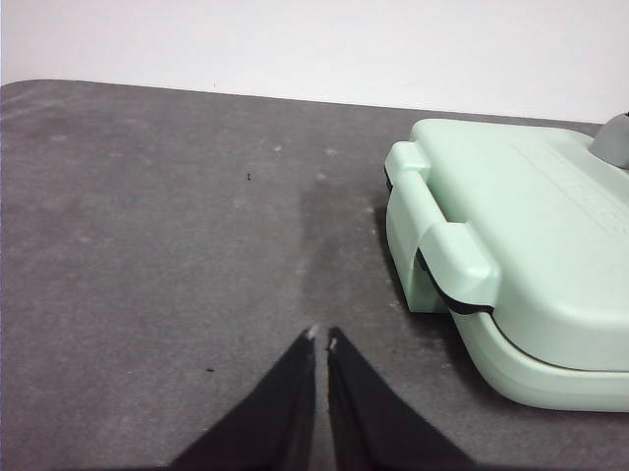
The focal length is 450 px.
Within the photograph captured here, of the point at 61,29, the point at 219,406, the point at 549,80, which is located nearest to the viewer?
the point at 219,406

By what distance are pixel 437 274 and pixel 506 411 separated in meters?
0.086

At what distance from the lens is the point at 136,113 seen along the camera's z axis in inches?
22.39

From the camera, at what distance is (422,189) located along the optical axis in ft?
0.998

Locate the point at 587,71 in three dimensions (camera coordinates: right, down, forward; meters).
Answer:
(0.415, -0.259, 0.701)

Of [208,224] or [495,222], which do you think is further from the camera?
[208,224]

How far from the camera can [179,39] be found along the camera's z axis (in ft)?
2.097

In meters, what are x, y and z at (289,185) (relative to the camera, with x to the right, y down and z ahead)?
(-0.033, -0.050, 0.446)

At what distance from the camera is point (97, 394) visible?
0.231 meters

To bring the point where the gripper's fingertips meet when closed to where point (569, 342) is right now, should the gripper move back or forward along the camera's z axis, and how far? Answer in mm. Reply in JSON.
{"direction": "forward", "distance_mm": 75}

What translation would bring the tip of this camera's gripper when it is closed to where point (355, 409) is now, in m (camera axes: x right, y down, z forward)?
(0.005, 0.002, -0.043)

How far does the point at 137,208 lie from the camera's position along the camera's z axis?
38.1 cm

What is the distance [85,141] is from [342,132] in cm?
30.2

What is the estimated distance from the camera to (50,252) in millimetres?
321

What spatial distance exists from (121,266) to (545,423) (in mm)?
284

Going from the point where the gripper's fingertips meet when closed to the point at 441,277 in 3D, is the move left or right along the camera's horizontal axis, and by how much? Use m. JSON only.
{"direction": "right", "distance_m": 0.062}

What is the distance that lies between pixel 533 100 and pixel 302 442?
762 millimetres

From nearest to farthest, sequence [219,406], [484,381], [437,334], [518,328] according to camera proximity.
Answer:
[518,328] → [219,406] → [484,381] → [437,334]

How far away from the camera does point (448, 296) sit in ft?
0.763

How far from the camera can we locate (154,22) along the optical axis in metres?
0.625

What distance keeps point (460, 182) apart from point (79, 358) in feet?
0.820

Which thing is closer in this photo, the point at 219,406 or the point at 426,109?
the point at 219,406

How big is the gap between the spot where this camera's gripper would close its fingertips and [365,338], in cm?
16.6

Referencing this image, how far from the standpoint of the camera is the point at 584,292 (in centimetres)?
20.3

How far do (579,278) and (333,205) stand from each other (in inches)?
9.57

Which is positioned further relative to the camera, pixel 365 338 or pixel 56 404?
pixel 365 338

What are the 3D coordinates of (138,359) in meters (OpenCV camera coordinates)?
(-0.103, 0.070, 0.252)
